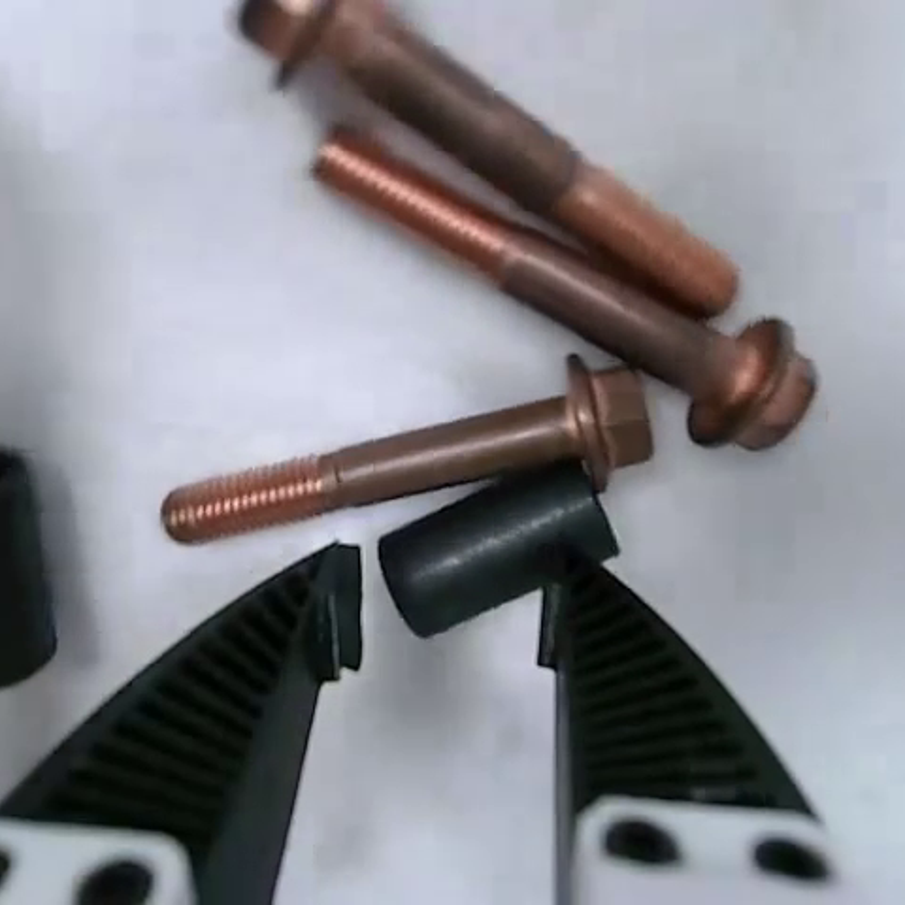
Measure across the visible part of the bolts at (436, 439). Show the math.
Real span ≈ 7.8 cm
Edge pixels: (200, 480), (646, 404)
Apparent span = sqrt((646 - 200)^2 + (480 - 404)^2) = 452 px
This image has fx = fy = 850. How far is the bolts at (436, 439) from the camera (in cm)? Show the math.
Distance from the camera = focal length * real span / apparent span = 850 * 7.8 / 452 = 14.7 cm
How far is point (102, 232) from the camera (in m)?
0.14
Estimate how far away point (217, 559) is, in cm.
15.8
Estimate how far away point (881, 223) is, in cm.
13.2
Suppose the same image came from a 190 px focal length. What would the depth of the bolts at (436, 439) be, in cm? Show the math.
Distance from the camera = focal length * real span / apparent span = 190 * 7.8 / 452 = 3.3 cm
